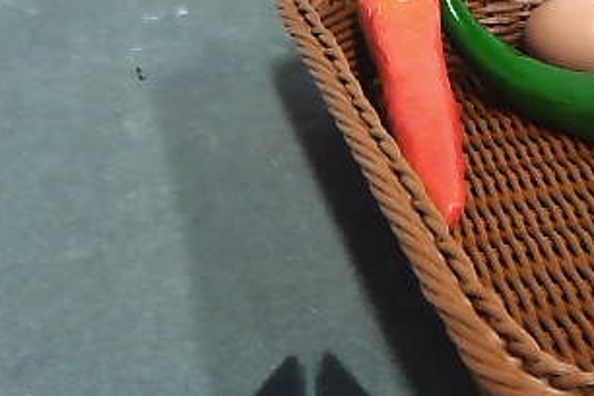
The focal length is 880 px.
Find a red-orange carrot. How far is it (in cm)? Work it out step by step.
Position in the image: (398, 0)
Edge pixels: (382, 97), (449, 87)
Apparent span = sqrt((449 - 382)**2 + (97 - 87)**2) = 68 px
Physical span ~ 2.8 cm
Depth = focal length * physical span / apparent span = 880 * 2.8 / 68 = 36.2 cm
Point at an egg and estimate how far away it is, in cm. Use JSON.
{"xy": [593, 32], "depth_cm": 41.6}
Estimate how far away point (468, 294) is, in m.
0.228
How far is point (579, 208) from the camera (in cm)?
35.3
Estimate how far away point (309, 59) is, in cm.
35.1
